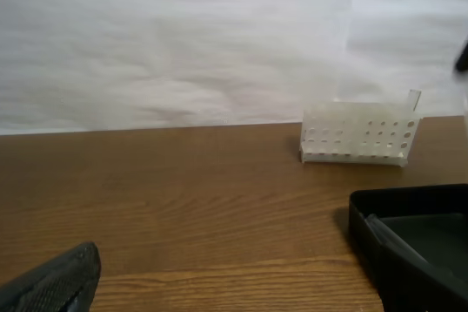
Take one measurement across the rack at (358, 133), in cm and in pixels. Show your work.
Actual span ~ 19.2 cm
Edge pixels: (301, 124), (417, 128)
Apparent span = sqrt((417 - 301)**2 + (128 - 124)**2) = 116 px
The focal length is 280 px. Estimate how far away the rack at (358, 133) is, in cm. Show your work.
Distance = focal length * actual span / apparent span = 280 * 19.2 / 116 = 46.3 cm
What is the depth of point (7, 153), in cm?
52.9
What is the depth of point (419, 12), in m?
0.560
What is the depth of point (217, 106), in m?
0.620
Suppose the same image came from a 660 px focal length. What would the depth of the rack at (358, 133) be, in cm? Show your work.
Distance = focal length * actual span / apparent span = 660 * 19.2 / 116 = 109.2 cm
